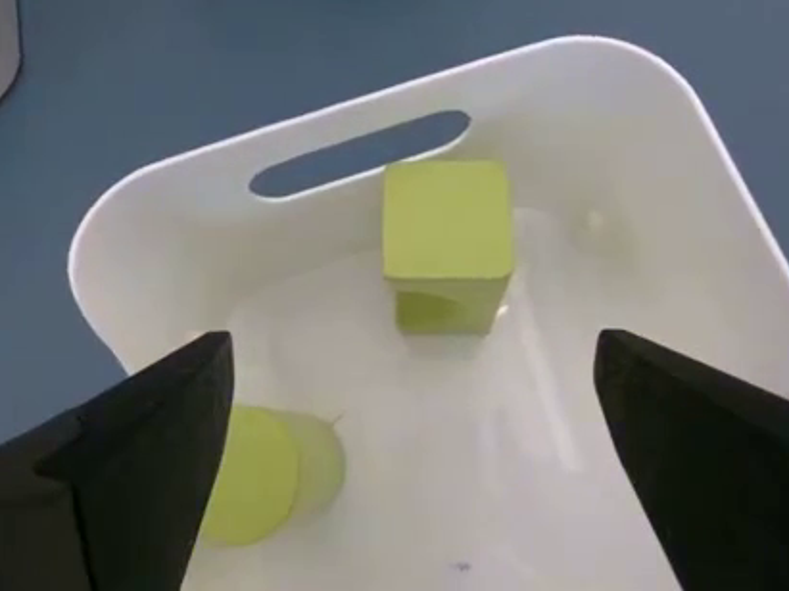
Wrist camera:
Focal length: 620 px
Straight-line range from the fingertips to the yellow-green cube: 1.5in.
